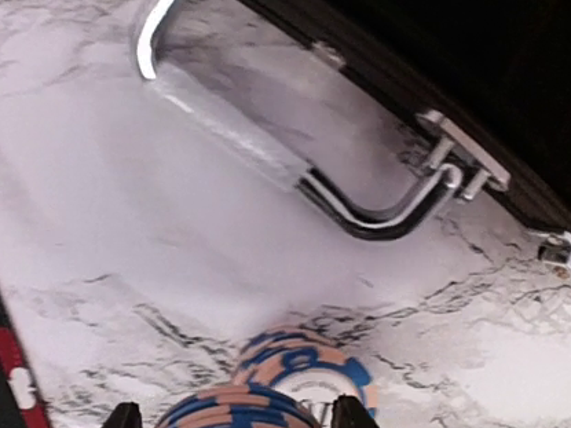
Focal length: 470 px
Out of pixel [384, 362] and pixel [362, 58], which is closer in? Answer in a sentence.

Pixel [362, 58] is closer.

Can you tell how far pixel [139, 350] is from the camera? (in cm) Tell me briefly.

About 14.4cm from the camera.

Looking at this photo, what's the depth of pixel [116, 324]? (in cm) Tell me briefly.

Looks like 14.3cm.

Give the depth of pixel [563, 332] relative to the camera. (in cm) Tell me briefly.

Roughly 16.7cm.

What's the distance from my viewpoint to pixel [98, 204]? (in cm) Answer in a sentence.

It's about 14.0cm away.

